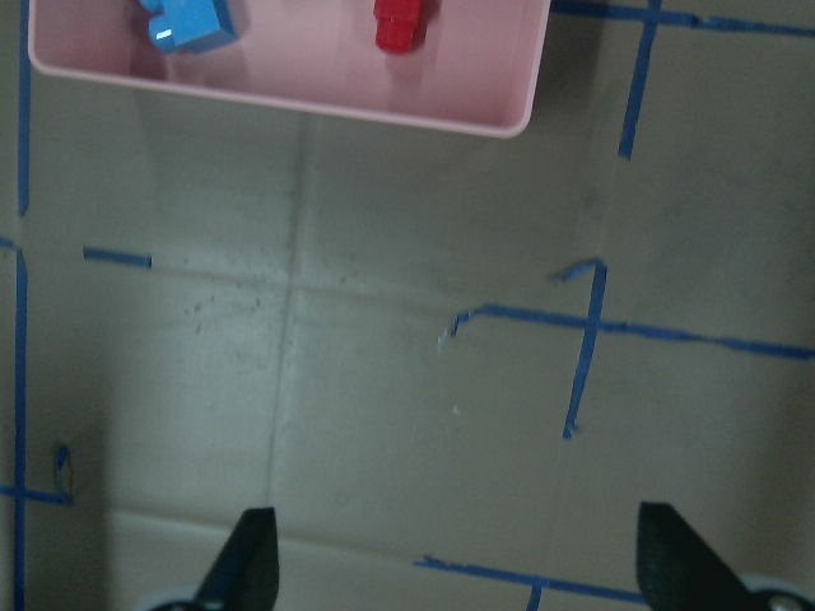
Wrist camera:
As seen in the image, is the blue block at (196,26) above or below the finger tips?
In the image, the blue block at (196,26) is above the finger tips.

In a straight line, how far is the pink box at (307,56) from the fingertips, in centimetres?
40.1 centimetres in a straight line.

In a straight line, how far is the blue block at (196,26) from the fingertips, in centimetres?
41.0 centimetres in a straight line.

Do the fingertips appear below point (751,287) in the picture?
Yes.

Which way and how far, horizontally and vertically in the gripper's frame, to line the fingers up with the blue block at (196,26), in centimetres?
Move the gripper 16.8 centimetres left and 22.9 centimetres up.

